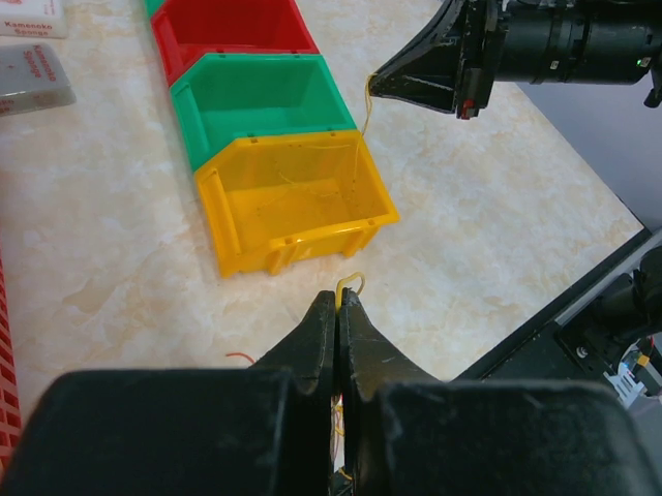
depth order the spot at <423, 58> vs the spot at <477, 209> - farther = The spot at <477, 209>.
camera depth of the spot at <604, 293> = 55.2 cm.
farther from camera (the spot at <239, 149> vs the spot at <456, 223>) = The spot at <456, 223>.
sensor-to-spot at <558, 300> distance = 54.0 cm.
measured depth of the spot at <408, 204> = 53.4 cm.
